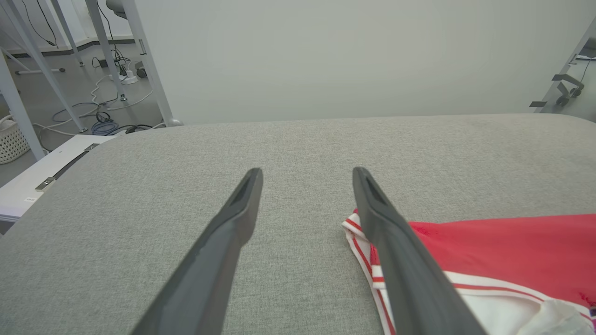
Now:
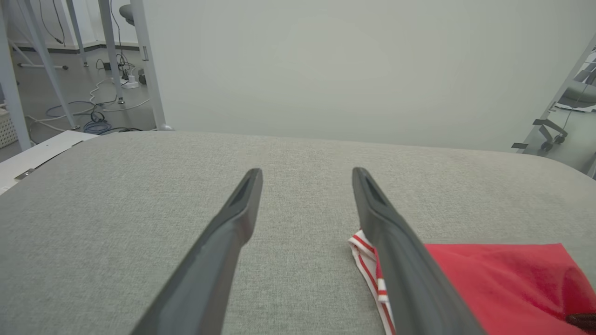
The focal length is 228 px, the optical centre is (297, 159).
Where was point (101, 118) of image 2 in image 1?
[107, 117]
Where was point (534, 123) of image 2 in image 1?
[553, 78]
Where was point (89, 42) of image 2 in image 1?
[81, 40]
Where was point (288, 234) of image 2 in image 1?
[320, 223]
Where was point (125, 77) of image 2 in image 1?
[123, 73]
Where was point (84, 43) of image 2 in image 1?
[76, 43]
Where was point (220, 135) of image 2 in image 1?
[232, 125]
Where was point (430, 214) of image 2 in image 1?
[461, 188]
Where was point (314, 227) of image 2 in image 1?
[344, 213]
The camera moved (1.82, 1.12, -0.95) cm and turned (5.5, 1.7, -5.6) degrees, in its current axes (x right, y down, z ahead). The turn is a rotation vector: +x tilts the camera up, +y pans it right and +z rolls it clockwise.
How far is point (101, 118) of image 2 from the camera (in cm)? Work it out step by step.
In image 1: (107, 117)
Lens distortion: small
Without the rotation = (107, 117) rotated by (-5.5, -1.7, 5.6) degrees = (103, 120)
Shift in x = 103 - 101 = 2 px, too small to triangulate
Depth ~ 118.2 cm
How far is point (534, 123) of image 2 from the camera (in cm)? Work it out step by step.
In image 1: (553, 78)
Lens distortion: too large to triangulate
Depth ~ 71.0 cm
